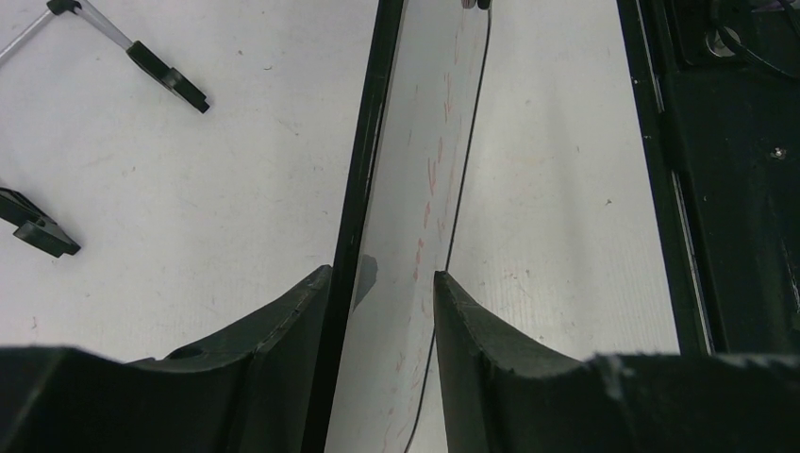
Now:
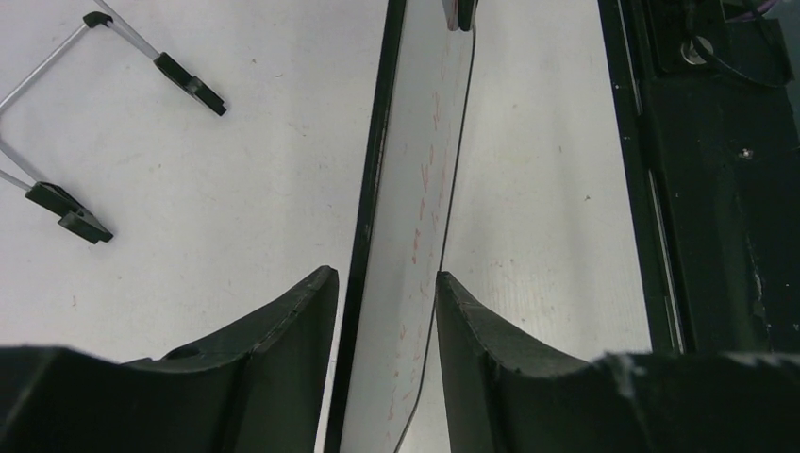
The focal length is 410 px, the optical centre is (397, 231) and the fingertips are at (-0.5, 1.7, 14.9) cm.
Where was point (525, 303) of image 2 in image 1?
[543, 319]
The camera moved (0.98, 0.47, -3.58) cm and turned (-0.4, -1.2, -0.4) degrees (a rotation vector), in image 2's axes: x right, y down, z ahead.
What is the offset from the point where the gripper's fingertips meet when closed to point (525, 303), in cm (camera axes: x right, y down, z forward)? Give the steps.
Match in image 1: (543, 319)
Lens distortion: small
Without the rotation = (543, 319) rotated by (0.4, 1.2, 0.4) degrees = (552, 318)
Parallax in x = 552 - 525 = 27 px
Pixels from centre = 552 - 397 = 155 px
Depth = (focal length * move right - pixels from centre * move ahead) / parallax = (410 * 0.98 - 155 * (-3.58)) / 27 = (401.8 - (-554.9)) / 27 = 956.7 / 27 = 35.4 cm
Right of the camera = (x - centre x) * depth / focal length = (525 - 397) * 35.4 / 410 = 11.1 cm
Down from the camera = (y - centre y) * depth / focal length = (303 - 231) * 35.4 / 410 = 6.2 cm
From the fingertips = (right, down, depth) - fingertips = (11.1, 6.2, 35.4) - (-0.5, 1.7, 14.9) = (11.6, 4.5, 20.5) cm
Between the fingers? no
